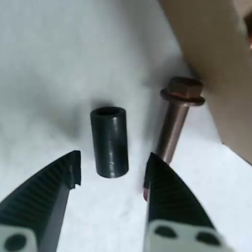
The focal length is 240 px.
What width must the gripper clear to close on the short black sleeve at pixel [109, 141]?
17 mm.
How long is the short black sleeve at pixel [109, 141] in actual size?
38 mm.
